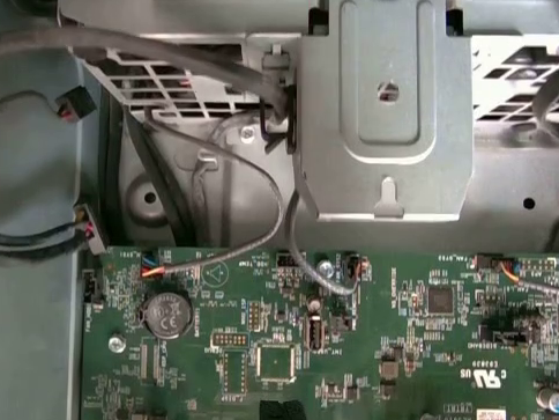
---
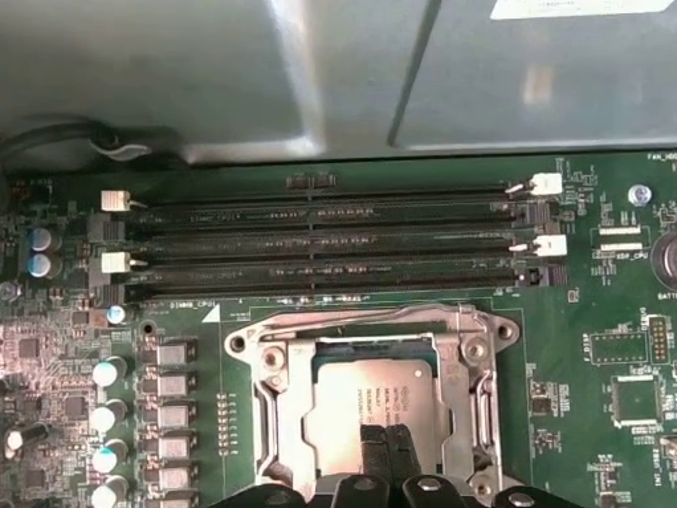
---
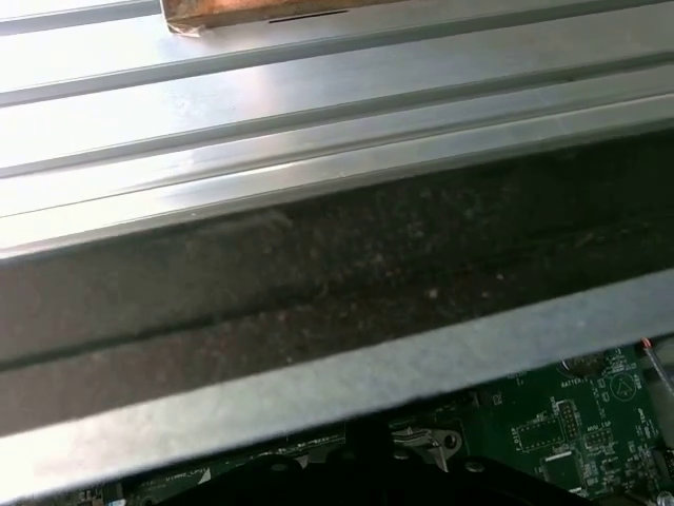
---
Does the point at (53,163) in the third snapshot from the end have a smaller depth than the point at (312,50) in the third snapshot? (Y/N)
Y.
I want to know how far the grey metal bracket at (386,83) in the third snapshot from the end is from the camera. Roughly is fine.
Approximately 5 inches.
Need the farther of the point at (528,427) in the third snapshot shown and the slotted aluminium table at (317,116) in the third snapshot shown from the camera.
The slotted aluminium table at (317,116) in the third snapshot shown.
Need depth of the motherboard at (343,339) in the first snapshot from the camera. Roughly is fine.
Approximately 8 inches.
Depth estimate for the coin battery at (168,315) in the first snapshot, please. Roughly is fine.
Approximately 8 inches.
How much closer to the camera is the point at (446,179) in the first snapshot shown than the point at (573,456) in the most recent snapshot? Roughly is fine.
2 inches.
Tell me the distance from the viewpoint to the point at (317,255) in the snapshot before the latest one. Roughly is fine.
Approximately 7 inches.
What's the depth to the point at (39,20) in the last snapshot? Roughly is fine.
Approximately 8 inches.
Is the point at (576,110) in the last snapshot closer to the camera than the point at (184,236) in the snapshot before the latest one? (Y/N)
N.
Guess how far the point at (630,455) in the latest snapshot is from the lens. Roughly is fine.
Approximately 7 inches.
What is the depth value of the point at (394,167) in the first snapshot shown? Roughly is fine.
Approximately 5 inches.
